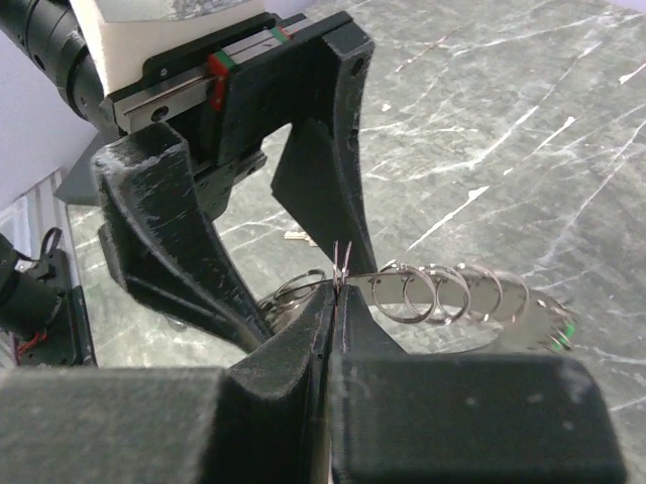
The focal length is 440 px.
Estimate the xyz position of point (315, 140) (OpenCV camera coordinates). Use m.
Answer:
(-0.003, -0.041, 0.177)

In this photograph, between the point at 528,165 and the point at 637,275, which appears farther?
the point at 528,165

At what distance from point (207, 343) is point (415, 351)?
21.1 cm

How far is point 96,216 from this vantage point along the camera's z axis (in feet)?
2.114

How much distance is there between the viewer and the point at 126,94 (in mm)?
133

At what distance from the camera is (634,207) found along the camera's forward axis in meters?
0.342

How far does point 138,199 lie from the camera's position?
0.440 ft

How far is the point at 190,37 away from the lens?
0.447ft

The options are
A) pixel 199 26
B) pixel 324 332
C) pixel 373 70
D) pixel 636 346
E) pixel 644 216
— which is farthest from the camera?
pixel 373 70

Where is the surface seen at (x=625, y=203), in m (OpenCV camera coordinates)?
(0.254, -0.033, 0.347)

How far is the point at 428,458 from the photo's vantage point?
0.029 m

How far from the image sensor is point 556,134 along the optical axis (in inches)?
16.13

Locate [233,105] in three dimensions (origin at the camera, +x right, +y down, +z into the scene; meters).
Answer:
(-0.030, -0.046, 0.148)

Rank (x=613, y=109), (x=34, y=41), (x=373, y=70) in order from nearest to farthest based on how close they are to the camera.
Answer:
(x=34, y=41), (x=613, y=109), (x=373, y=70)

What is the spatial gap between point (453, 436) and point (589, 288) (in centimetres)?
35.6

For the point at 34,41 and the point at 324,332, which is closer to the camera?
the point at 324,332

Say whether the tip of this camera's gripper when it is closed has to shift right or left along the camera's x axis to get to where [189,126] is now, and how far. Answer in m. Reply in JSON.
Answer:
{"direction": "left", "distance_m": 0.053}

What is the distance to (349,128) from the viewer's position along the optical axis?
0.173m

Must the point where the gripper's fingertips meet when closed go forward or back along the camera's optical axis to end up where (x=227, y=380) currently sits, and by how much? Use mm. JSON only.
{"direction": "back", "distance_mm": 114}

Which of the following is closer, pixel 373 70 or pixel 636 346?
pixel 636 346

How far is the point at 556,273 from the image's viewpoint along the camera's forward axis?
13.40 inches

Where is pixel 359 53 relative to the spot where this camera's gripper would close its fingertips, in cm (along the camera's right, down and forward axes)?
(0.7, -8.5, 0.5)

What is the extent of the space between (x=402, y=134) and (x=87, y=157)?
0.498 meters

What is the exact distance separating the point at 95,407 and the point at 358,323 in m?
0.075

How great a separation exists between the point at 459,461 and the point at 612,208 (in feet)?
1.314

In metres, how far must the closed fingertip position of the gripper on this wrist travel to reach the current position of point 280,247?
0.329

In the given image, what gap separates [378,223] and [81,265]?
15.96 inches
